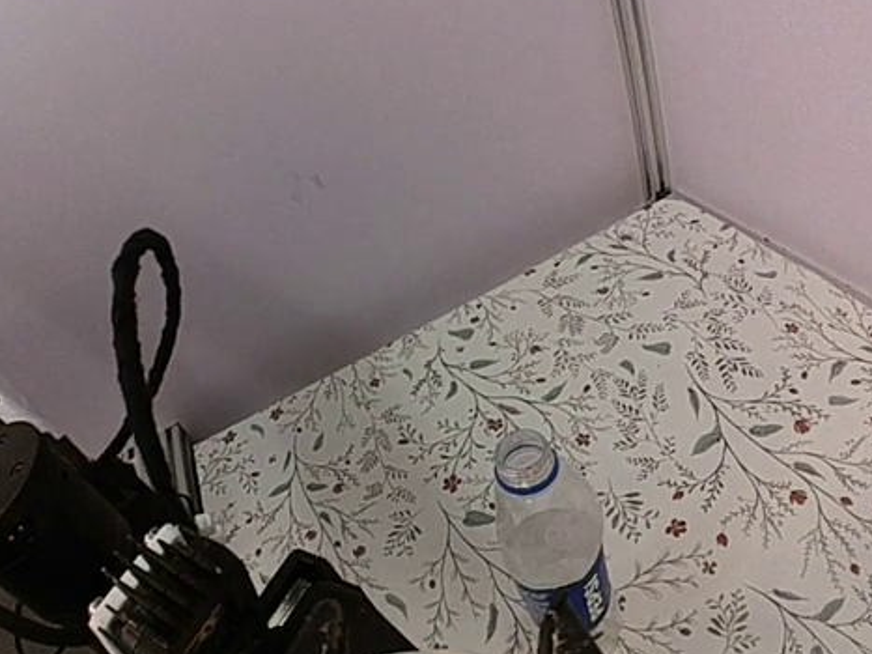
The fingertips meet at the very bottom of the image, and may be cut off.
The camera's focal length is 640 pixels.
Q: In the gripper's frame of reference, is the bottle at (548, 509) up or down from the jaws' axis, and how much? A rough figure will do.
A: Move 0.13 m down.
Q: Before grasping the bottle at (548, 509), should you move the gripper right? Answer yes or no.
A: yes
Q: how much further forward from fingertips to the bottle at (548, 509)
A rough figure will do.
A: Something like 0.16 m.
